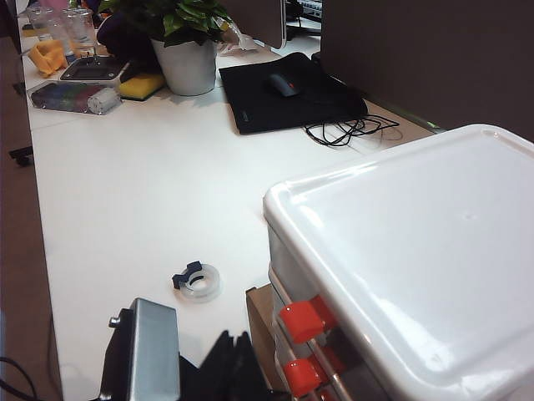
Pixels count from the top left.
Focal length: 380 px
The range from the camera to the tape seen at (x=198, y=281) is 47.8 cm.
Centering the tool tip on the tape seen at (x=198, y=281) calls for a sideways translation of 8.9 cm to the left.
